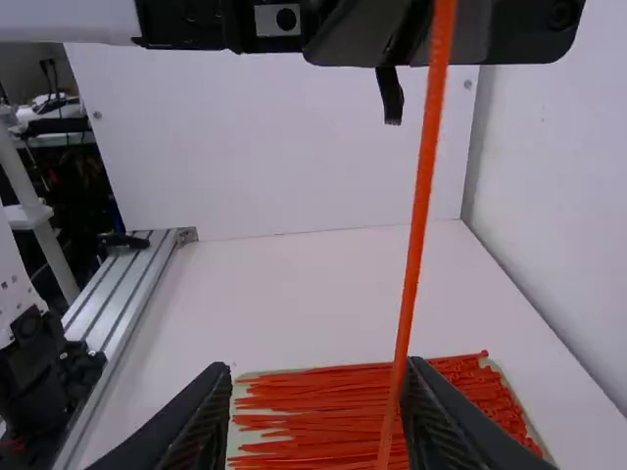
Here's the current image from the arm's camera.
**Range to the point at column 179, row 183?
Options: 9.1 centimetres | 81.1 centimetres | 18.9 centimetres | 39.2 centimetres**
81.1 centimetres

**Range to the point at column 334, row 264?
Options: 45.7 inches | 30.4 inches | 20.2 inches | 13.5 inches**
30.4 inches

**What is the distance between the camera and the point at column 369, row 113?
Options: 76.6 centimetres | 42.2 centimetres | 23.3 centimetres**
76.6 centimetres

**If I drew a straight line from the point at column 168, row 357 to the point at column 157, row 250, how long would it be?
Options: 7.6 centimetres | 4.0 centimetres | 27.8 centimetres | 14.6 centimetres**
27.8 centimetres

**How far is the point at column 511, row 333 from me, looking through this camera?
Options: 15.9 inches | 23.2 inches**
23.2 inches

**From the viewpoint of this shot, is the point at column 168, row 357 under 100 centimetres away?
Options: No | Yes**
Yes

